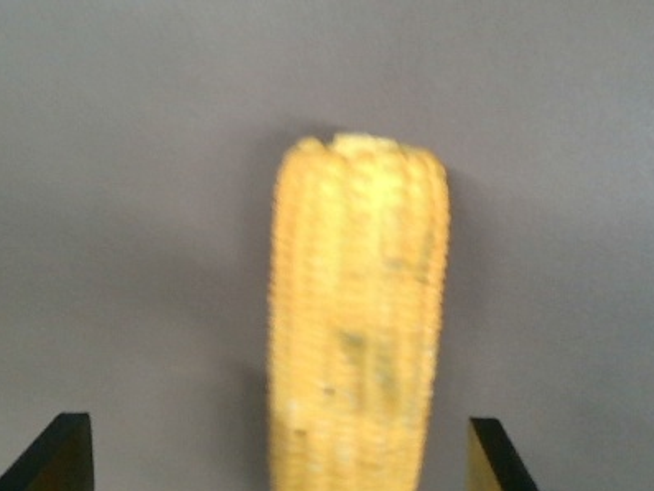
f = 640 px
[request] How far ahead of the fingertips, along the approach axis, is the corn near [356, 346]? Roughly is fine. Don't use digits.
[reply] one centimetre
[request] Need to align with the corn near [356, 346]: what's my horizontal and vertical correction? Roughly is fine. Don't use digits.
[reply] two centimetres right; two centimetres up
